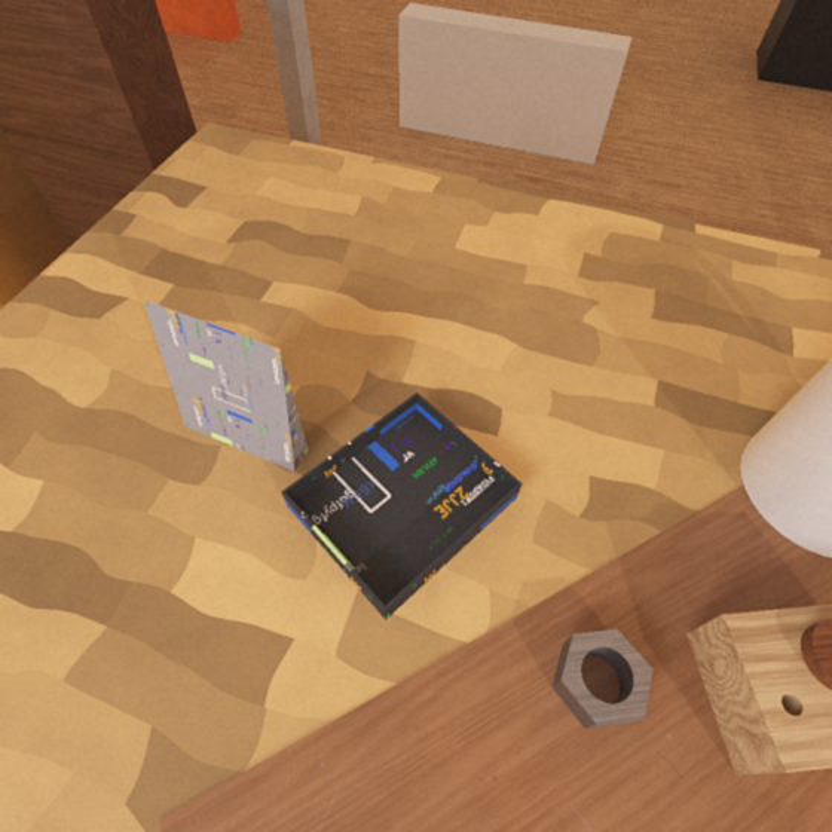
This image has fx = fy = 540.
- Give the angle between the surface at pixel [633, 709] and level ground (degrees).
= 0
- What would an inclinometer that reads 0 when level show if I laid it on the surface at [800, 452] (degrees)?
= 90
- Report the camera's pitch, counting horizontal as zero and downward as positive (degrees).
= 55
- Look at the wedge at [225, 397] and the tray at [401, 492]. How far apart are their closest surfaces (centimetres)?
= 1.6
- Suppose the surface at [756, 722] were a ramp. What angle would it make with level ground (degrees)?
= 90
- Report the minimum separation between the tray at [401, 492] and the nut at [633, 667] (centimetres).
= 7.1
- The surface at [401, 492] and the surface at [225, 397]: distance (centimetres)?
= 11.8
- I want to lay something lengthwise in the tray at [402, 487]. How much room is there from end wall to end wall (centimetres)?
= 10.2
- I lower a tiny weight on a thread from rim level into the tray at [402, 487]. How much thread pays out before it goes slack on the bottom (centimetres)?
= 1.7
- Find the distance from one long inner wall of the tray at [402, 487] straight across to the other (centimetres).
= 8.6
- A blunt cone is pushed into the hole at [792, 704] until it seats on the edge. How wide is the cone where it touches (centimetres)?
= 0.9
